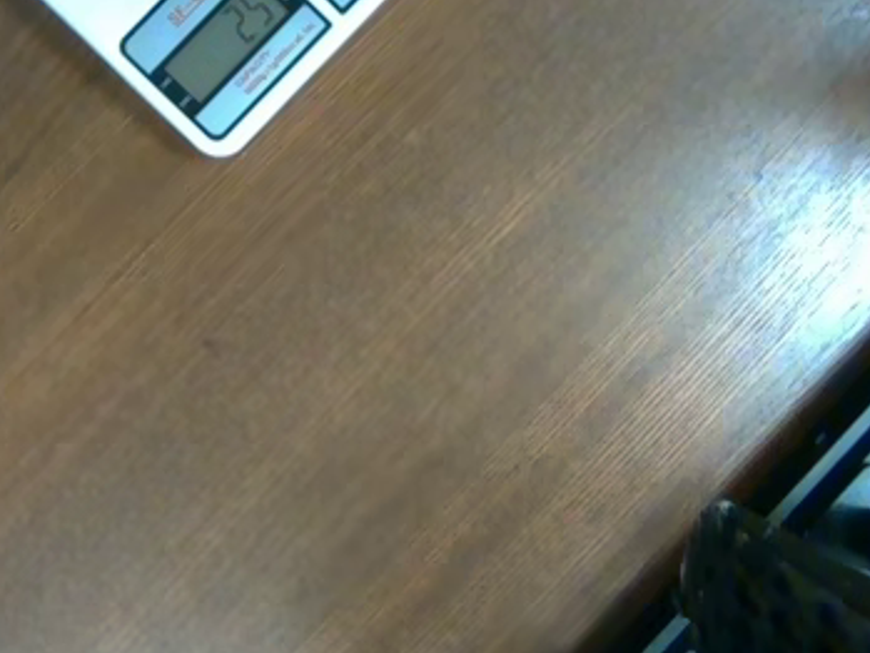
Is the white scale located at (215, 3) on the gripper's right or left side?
Left, I think.
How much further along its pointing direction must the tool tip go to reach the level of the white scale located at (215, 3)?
Something like 26.6 cm.
